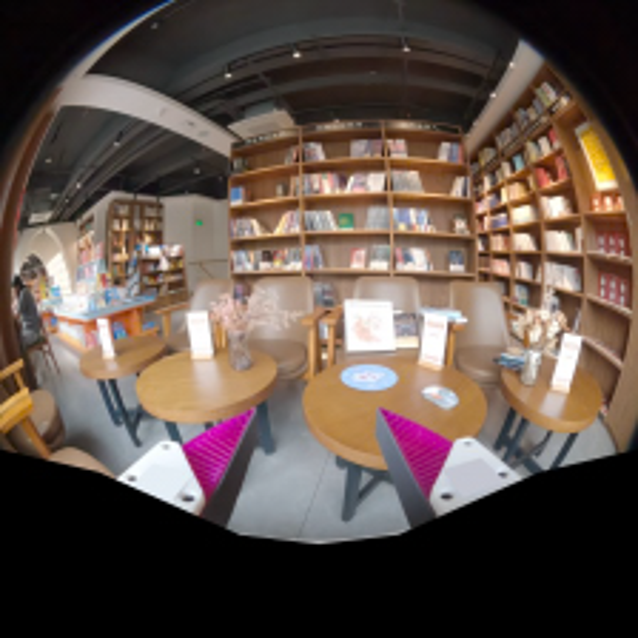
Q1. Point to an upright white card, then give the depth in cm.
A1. (200, 331), 101 centimeters

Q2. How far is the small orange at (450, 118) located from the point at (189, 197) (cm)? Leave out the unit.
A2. not in view

